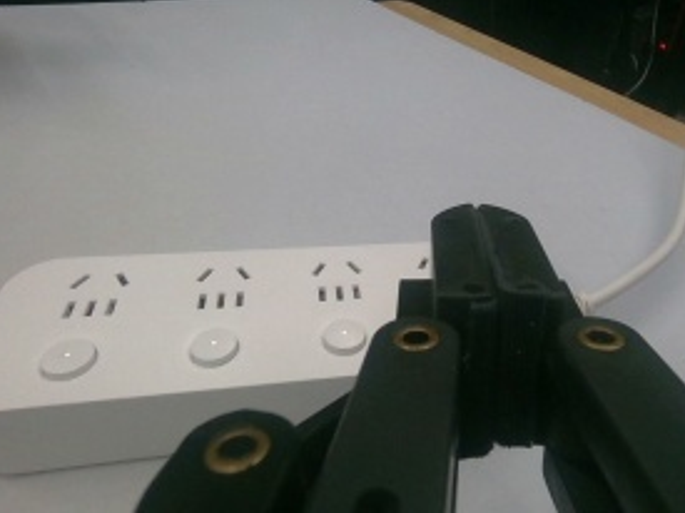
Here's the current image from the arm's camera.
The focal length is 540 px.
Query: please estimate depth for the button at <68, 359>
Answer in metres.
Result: Around 0.163 metres.
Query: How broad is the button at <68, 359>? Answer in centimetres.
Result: It's about 1.6 centimetres across.
